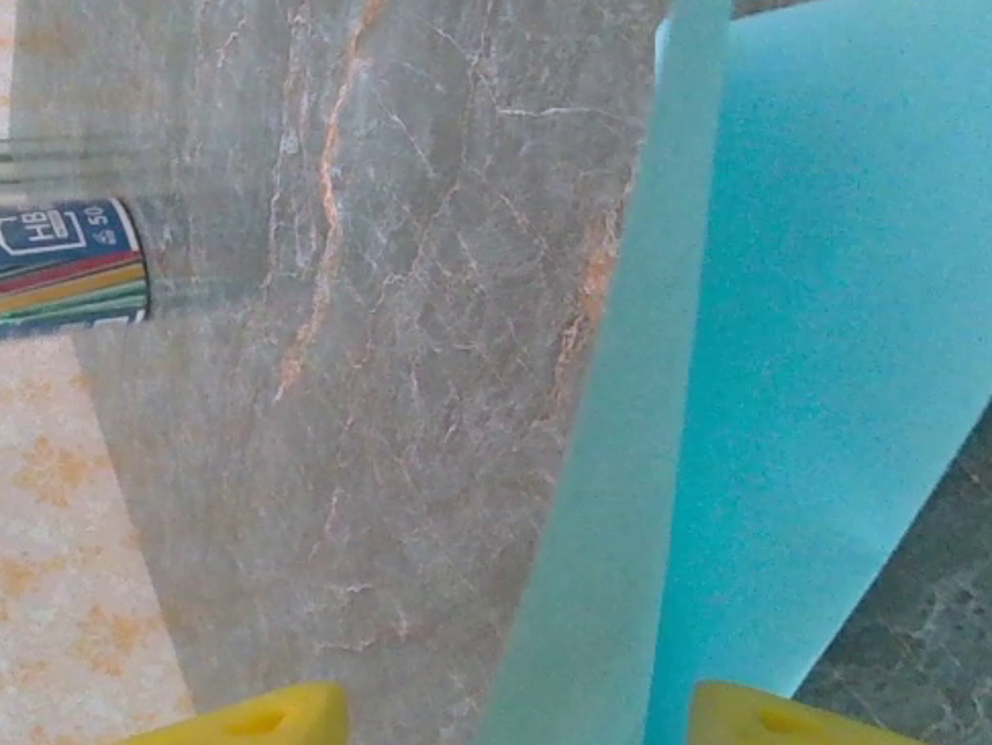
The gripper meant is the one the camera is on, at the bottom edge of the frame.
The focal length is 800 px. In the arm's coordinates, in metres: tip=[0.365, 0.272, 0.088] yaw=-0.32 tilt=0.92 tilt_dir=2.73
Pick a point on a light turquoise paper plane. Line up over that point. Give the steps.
Light turquoise paper plane: at (927, 139)
Spot straight below the gripper: (828, 548)
Offset right in the image ≈ 0.004 m
Offset up in the image ≈ 0.062 m
Image right, in the arm's axes = (cos(yaw), sin(yaw)) = (cos(-0.32), sin(-0.32)) = (0.949, -0.315)
Image up, in the arm's axes = (-sin(yaw), cos(yaw)) = (0.315, 0.949)
Move = offset right × image right + offset up × image up = 0.004 × (0.949, -0.315) + 0.062 × (0.315, 0.949) = (0.023, 0.058) m
Target = tip + move = (0.365, 0.272) + (0.023, 0.058) = (0.388, 0.330) m
Distance to move = √(0.023² + 0.058²) = 0.062 m
Lined up to begin with (within 0.02 m)? 0.062 ≥ 0.02, so no
